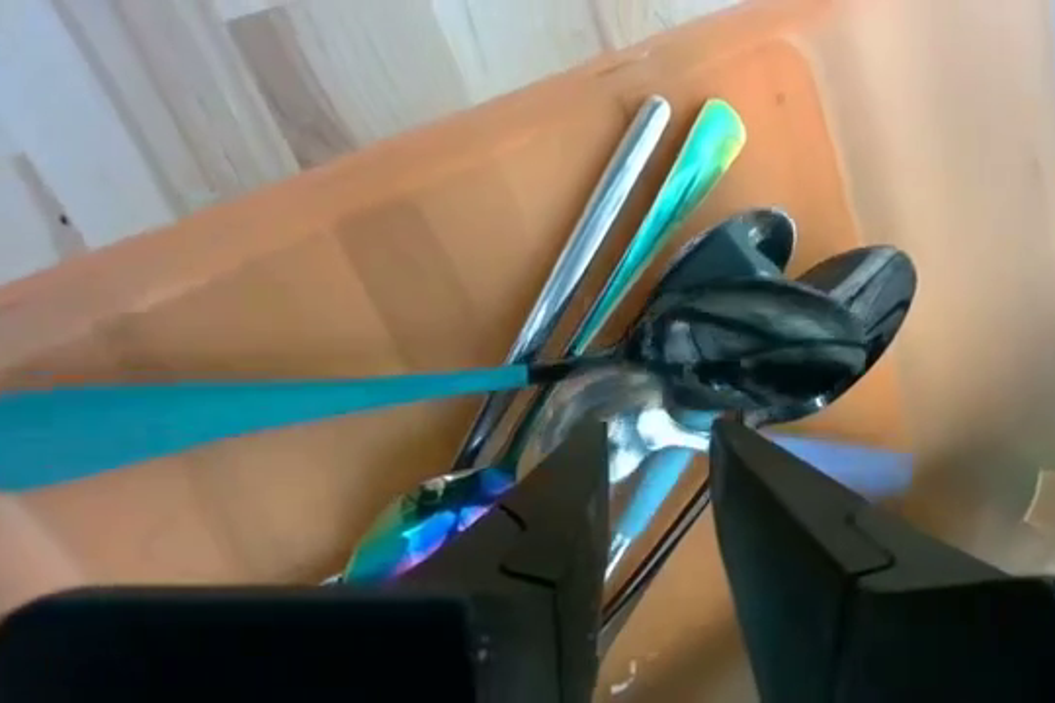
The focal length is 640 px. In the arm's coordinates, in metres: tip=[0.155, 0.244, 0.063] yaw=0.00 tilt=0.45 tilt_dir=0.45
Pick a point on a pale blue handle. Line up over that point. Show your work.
Pale blue handle: at (71, 432)
Going straight down, the gripper lands at: (547, 379)
Gap right in the image: about -0.103 m
Gap up in the image: about -0.002 m
Image right, in the arm's axes = (cos(yaw), sin(yaw)) = (cos(0.00), sin(0.00)) = (1.000, 0.000)
Image up, in the arm's axes = (-sin(yaw), cos(yaw)) = (0.000, 1.000)
Move = gap right * image right + gap up * image up = -0.103 * (1.000, 0.000) + (-0.002) * (0.000, 1.000) = (-0.103, -0.002) m
New position = tip + move = (0.155, 0.244) + (-0.103, -0.002) = (0.052, 0.242) m
Distance to move = sqrt((-0.103)^2 + (-0.002)^2) = 0.103 m
Already lined up (within 0.02 m)? 0.103 >= 0.02, so no
